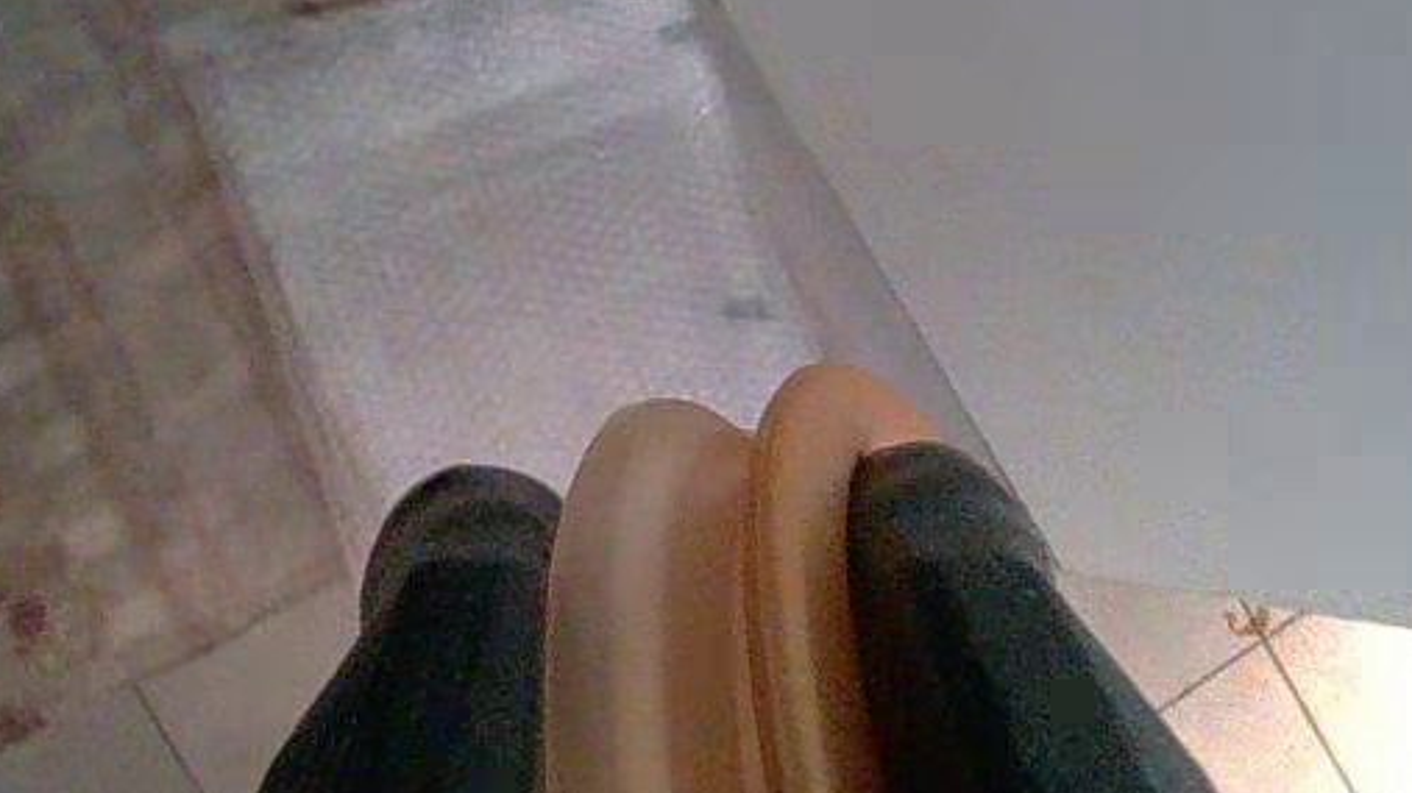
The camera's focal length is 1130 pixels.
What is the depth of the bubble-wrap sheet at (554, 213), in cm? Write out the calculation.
Actual span: about 27.4 cm
Edges: (287, 301), (740, 153)
Span in pixels = sqrt((740 - 287)^2 + (301 - 153)^2) = 477 px
Depth = focal length * actual span / span in pixels = 1130 * 27.4 / 477 = 64.9 cm
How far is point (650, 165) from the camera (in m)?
0.65
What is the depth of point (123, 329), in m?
0.63
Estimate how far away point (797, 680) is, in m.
0.07
